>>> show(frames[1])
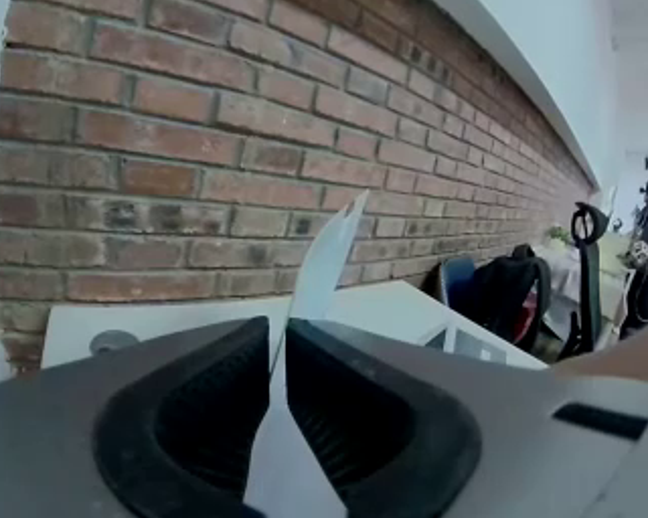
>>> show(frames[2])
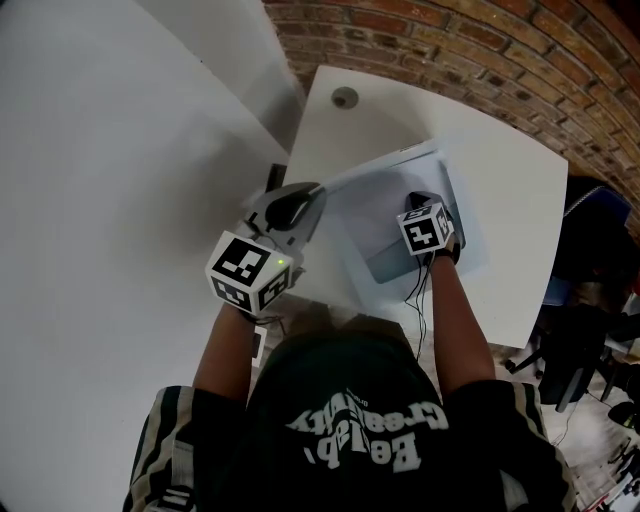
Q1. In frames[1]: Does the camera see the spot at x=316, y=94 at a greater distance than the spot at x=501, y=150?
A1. no

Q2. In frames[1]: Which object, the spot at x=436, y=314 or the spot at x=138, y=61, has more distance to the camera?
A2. the spot at x=436, y=314

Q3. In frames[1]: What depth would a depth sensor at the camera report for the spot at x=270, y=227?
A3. about 54.4 cm

